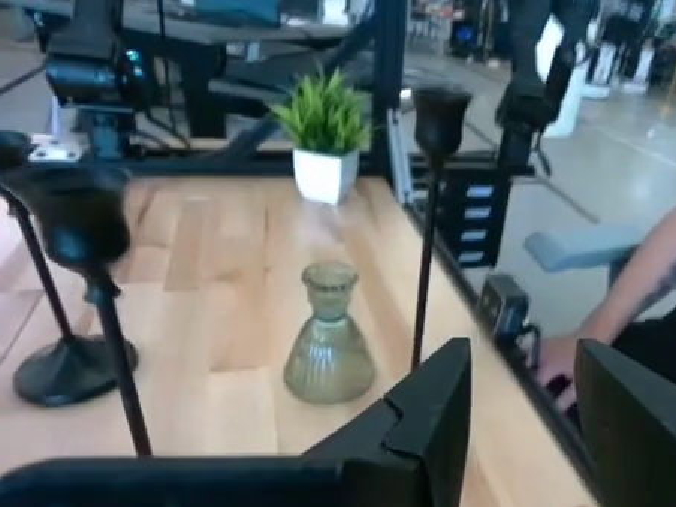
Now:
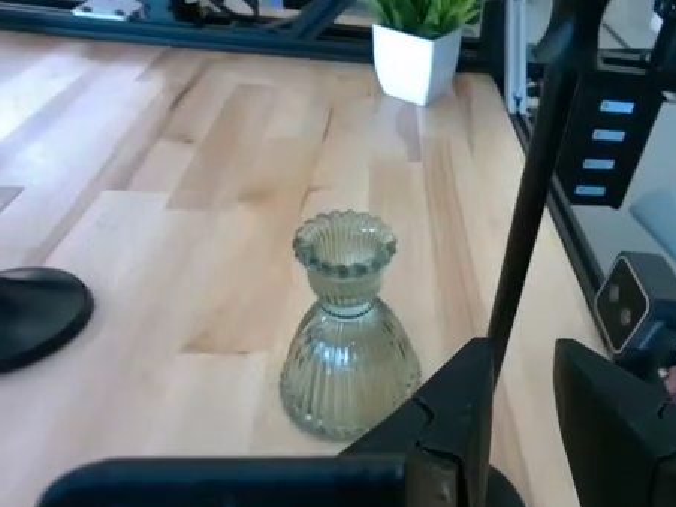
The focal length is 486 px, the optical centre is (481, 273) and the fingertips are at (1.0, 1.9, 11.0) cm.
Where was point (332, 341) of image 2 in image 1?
[321, 341]
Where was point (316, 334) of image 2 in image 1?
[311, 337]
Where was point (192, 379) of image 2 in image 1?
[223, 386]
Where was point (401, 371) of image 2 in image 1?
[365, 363]
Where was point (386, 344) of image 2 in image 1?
[354, 343]
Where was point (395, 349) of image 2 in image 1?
[360, 347]
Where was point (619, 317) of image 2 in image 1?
[490, 313]
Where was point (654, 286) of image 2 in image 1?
[506, 290]
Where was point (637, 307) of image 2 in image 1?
[498, 304]
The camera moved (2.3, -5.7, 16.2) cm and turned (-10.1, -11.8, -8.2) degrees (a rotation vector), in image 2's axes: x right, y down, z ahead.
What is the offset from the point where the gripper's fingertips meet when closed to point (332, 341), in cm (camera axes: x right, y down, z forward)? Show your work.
Match in image 1: (321, 341)
Lens distortion: small
With the camera's turn undone = (321, 341) rotated by (10.1, 11.8, 8.2) degrees = (425, 238)
Disparity in y = 238 - 341 = -103 px
Pixels from centre = 238 - 273 = -35 px
Depth = (focal length * move down - pixels from centre * move ahead) / disparity = (486 * (-5.7) - (-35) * 16.2) / (-103) = (-2770.2 - (-567)) / (-103) = -2203.2 / (-103) = 21.4 cm
Right of the camera = (x - centre x) * depth / focal length = (332 - 481) * 21.4 / 486 = -6.6 cm
Down from the camera = (y - centre y) * depth / focal length = (341 - 273) * 21.4 / 486 = 3.0 cm
From the fingertips = (right, down, depth) - fingertips = (-6.6, 3.0, 21.4) - (1.0, 1.9, 11.0) = (-7.6, 1.1, 10.4) cm
Between the fingers? no
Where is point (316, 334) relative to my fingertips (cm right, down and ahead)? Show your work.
Match in image 1: (311, 337)
Lens distortion: small
With the camera's turn undone = (311, 337) rotated by (10.1, 11.8, 8.2) degrees = (417, 233)
Disparity in x = 417 - 316 = 101 px
Pixels from centre = 417 - 481 = -64 px
Depth = (focal length * move right - pixels from centre * move ahead) / disparity = (486 * 2.3 - (-64) * 16.2) / 101 = (1117.8 - (-1036.8)) / 101 = 2154.6 / 101 = 21.3 cm
Right of the camera = (x - centre x) * depth / focal length = (316 - 481) * 21.3 / 486 = -7.2 cm
Down from the camera = (y - centre y) * depth / focal length = (334 - 273) * 21.3 / 486 = 2.7 cm
From the fingertips = (right, down, depth) - fingertips = (-7.2, 2.7, 21.3) - (1.0, 1.9, 11.0) = (-8.2, 0.8, 10.3) cm
Between the fingers? no
